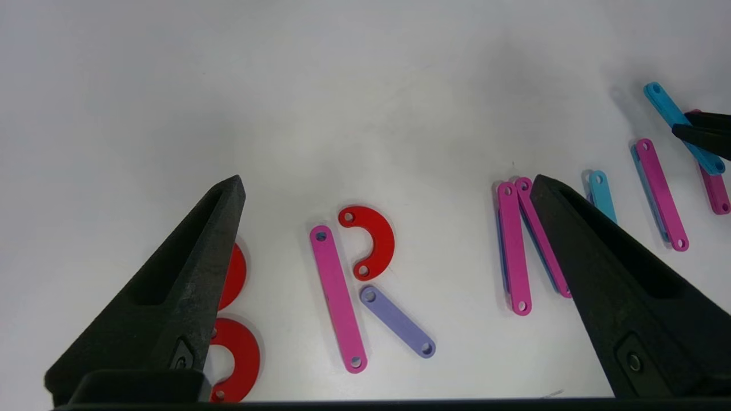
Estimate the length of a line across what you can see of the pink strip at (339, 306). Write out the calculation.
Physical size: about 13.1 cm
Edges: (318, 226), (358, 372)
Size in the image = sqrt((358 - 318)^2 + (372 - 226)^2) = 151 px
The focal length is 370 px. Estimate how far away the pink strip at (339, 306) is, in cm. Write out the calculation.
Distance from the camera = focal length * physical size / size in the image = 370 * 13.1 / 151 = 32.1 cm
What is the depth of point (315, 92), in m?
0.353
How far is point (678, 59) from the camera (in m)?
0.448
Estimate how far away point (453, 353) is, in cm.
34.3
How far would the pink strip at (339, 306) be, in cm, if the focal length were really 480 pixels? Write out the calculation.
Distance from the camera = focal length * physical size / size in the image = 480 * 13.1 / 151 = 41.6 cm
